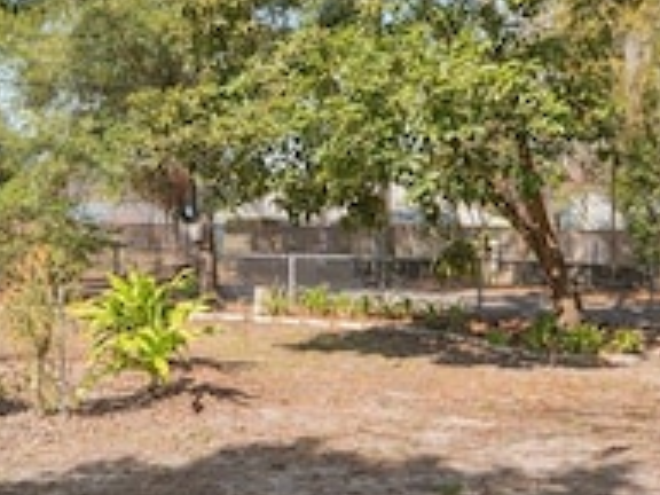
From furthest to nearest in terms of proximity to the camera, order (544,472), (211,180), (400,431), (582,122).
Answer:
(211,180), (582,122), (400,431), (544,472)

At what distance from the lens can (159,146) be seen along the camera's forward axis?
563 inches

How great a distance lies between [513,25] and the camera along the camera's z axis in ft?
32.9

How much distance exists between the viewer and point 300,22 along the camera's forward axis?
44.2ft

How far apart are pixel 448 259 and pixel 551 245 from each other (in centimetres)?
129

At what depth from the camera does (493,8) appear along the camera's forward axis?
10016 millimetres

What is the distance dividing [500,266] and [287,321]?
8.08 metres

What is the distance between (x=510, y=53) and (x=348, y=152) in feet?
6.24

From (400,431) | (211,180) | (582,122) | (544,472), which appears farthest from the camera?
(211,180)

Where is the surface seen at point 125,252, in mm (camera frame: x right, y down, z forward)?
(-4587, 77, 21778)

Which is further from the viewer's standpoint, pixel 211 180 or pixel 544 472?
pixel 211 180

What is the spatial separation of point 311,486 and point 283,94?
581cm

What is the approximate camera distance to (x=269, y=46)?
1335 centimetres

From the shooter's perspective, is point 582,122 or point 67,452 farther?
point 582,122

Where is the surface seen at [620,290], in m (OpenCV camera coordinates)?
(5.22, 0.73, 18.31)

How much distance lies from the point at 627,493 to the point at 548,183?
570cm

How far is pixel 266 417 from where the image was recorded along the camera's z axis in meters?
7.78

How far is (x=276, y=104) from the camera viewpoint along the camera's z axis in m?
10.7

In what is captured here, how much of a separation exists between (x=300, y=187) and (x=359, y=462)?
4.91 m

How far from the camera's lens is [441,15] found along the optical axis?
10074 millimetres

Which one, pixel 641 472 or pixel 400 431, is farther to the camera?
pixel 400 431

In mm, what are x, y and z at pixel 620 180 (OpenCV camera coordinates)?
(5679, -1370, 19773)

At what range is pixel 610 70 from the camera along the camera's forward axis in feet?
33.5
